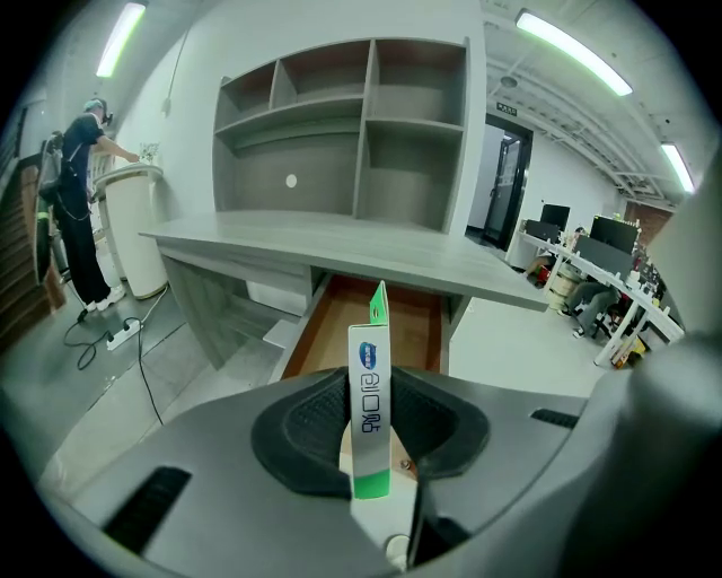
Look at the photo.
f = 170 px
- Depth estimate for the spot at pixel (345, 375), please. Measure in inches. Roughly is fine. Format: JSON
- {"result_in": 3}
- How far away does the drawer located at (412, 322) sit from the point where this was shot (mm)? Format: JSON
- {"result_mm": 277}
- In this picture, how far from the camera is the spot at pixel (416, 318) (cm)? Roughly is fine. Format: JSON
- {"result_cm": 28}
